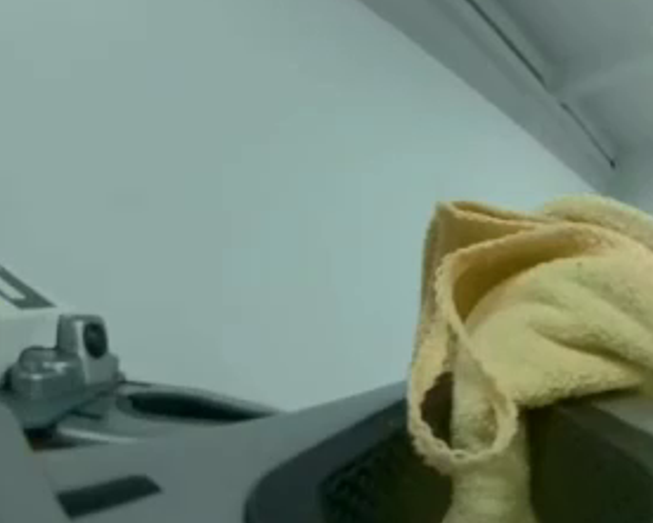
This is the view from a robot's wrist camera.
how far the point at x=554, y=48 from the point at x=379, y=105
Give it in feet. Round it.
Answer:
About 6 ft
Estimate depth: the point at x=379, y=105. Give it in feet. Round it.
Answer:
About 5 ft
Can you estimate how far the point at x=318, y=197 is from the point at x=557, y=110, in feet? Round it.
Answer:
About 8 ft
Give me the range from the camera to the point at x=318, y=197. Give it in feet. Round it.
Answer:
About 5 ft
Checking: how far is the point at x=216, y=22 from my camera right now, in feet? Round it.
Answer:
About 4 ft
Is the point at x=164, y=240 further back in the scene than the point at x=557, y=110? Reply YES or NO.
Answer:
NO
